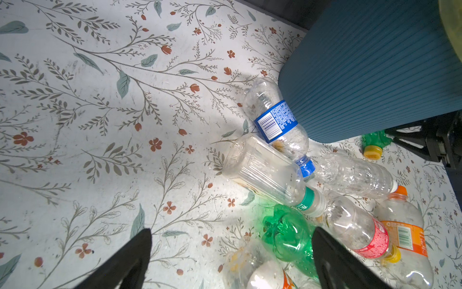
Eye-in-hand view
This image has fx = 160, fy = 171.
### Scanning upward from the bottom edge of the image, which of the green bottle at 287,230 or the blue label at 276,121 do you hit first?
The green bottle.

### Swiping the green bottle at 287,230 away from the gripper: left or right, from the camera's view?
Right.

